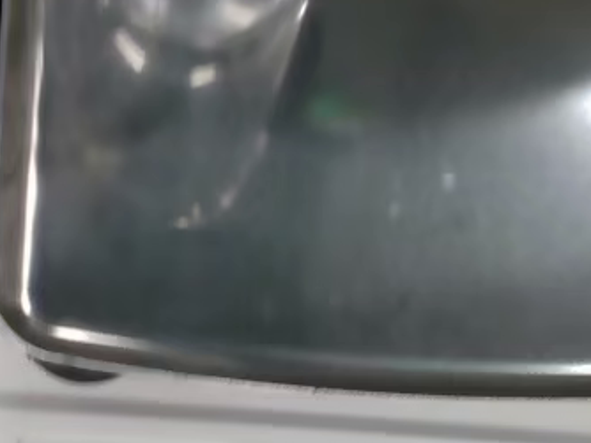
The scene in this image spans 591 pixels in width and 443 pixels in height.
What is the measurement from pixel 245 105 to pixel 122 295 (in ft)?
0.163

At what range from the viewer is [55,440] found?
0.212 m

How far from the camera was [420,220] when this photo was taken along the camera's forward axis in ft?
0.751

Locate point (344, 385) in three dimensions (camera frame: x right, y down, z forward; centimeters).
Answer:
(1.0, 3.3, 21.3)

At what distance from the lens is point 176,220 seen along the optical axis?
21.7cm

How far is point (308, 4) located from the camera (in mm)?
239

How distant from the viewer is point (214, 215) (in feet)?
0.721

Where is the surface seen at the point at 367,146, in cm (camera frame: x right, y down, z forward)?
(1.5, -1.6, 23.2)

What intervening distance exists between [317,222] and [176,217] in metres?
0.029

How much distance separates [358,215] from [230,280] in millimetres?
31

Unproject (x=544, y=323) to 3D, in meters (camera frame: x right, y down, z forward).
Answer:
(0.052, 0.021, 0.226)

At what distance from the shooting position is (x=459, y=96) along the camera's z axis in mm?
240

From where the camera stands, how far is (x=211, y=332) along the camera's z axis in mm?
210

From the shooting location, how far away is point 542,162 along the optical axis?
239 mm

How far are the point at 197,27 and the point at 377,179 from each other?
5.0cm

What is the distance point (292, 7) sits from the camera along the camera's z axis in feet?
0.782

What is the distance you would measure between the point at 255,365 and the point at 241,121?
53 mm

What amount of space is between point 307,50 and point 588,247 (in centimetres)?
7.4
